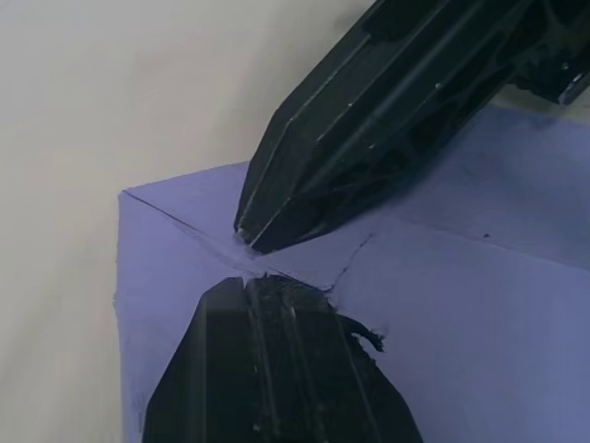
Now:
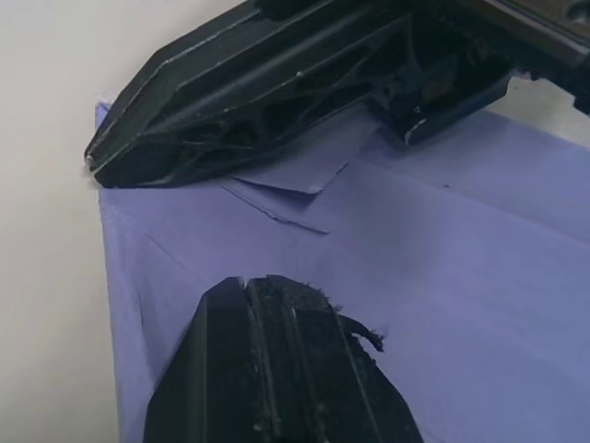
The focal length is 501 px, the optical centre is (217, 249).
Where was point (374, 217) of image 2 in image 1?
[542, 197]
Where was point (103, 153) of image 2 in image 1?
[254, 224]
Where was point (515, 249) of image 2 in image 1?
out of view
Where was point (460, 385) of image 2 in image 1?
out of view
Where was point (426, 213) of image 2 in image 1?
out of view
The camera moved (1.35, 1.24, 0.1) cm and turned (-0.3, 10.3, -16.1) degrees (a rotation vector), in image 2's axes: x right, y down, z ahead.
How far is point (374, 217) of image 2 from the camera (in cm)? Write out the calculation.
Match in image 1: (542, 197)
Lens distortion: small
With the camera's turn undone = (542, 197) rotated by (0.3, -10.3, 16.1) degrees = (429, 271)
Shift in x = 429 − 374 = 55 px
Pixels from centre = 429 − 217 = 212 px
Depth = (focal length × move right − pixels from centre × move ahead) ÷ shift = (501 × 1.35 − 212 × 0.1) ÷ 55 = (676.35 − 21.2) ÷ 55 = 655.15 ÷ 55 = 11.9 cm
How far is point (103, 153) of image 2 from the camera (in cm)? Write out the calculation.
Match in image 1: (254, 224)
Lens distortion: small
With the camera's turn undone = (254, 224) rotated by (0.3, -10.3, 16.1) degrees = (171, 220)
Shift in x = 171 − 103 = 68 px
Pixels from centre = 171 − 217 = -46 px
Depth = (focal length × move right − pixels from centre × move ahead) ÷ shift = (501 × 1.35 − (-46) × 0.1) ÷ 68 = (676.35 − (-4.6)) ÷ 68 = 680.95 ÷ 68 = 10.0 cm
